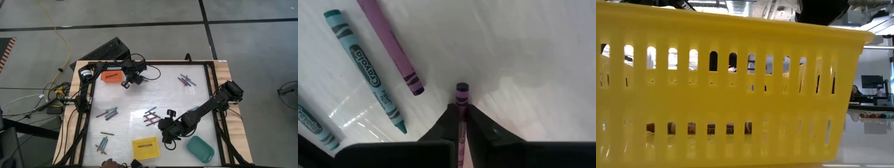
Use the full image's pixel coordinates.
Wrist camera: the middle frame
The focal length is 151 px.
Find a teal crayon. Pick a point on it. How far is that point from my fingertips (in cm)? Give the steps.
Where the fingertips would meet: pixel (462, 111), depth ≈ 11.0 cm
Teal crayon: pixel (367, 70), depth ≈ 9.5 cm
Forward = object depth - fingertip depth = 9.5 - 11.0 = -1.5 cm
Right of the fingertips ≈ -6.1 cm
Down from the fingertips ≈ -2.9 cm
Straight-line distance = √(forward² + right² + down²) = √((-1.5)² + (-6.1)² + (-2.9)²) = 6.9 cm
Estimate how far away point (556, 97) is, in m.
0.103
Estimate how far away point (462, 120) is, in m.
0.097
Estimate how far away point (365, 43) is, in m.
0.091
